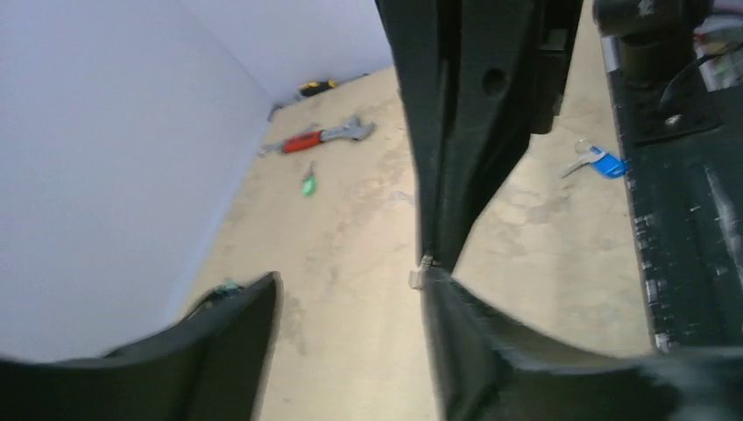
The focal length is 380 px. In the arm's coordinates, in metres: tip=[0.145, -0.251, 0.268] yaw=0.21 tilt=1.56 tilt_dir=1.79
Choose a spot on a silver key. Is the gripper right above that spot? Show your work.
Silver key: pixel (589, 157)
Going straight down, the gripper lands at: (527, 412)
Offset right in the image ≈ 0.130 m
Offset up in the image ≈ 0.238 m
Image right, in the arm's axes = (cos(yaw), sin(yaw)) = (cos(0.21), sin(0.21)) = (0.978, 0.208)
Image up, in the arm's axes = (-sin(yaw), cos(yaw)) = (-0.208, 0.978)
Move = offset right × image right + offset up × image up = 0.130 × (0.978, 0.208) + 0.238 × (-0.208, 0.978) = (0.078, 0.260) m
Target = tip + move = (0.145, -0.251) + (0.078, 0.260) = (0.223, 0.009) m
Distance to move = √(0.078² + 0.260²) = 0.271 m
Lined up (within 0.02 m)? 0.271 ≥ 0.02, so no
